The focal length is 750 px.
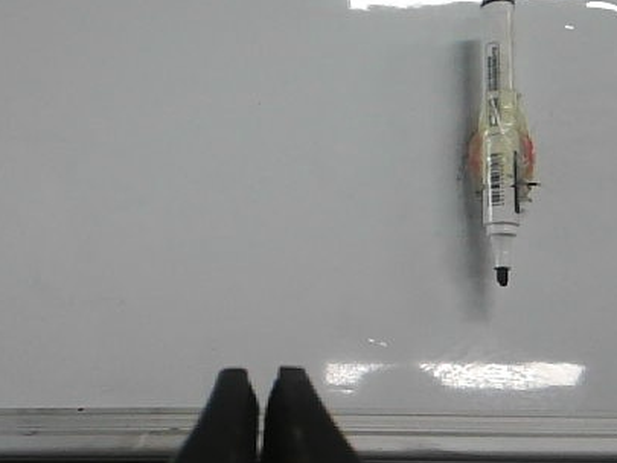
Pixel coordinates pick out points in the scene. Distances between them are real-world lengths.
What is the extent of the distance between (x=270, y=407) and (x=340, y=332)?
9.09 inches

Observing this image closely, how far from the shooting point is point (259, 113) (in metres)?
0.358

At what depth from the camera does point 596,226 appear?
1.147 ft

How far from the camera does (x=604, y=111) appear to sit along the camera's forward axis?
36.5cm

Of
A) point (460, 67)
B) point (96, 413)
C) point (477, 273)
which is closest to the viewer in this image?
point (96, 413)

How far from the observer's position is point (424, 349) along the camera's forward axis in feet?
1.089

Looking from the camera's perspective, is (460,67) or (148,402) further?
(460,67)

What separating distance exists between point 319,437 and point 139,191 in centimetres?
26.9

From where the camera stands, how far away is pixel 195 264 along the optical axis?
0.337m

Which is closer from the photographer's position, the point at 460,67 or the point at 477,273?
the point at 477,273

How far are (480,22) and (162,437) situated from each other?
24.7 centimetres

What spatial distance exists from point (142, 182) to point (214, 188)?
0.034m

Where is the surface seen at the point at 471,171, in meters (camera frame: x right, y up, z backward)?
(0.074, 0.028, -0.350)

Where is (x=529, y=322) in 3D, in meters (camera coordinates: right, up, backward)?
(0.096, -0.039, -0.337)

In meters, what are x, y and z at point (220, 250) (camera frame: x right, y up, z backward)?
(-0.040, -0.009, -0.340)

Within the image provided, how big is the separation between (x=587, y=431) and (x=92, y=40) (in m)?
0.288

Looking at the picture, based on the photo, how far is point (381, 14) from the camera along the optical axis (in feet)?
1.233

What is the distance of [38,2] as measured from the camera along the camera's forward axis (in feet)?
1.214

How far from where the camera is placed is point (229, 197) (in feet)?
1.136

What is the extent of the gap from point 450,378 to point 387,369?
2.7cm

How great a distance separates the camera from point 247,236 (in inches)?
13.45

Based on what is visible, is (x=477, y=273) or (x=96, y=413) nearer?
(x=96, y=413)

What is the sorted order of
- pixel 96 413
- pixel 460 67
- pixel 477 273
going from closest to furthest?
pixel 96 413, pixel 477 273, pixel 460 67
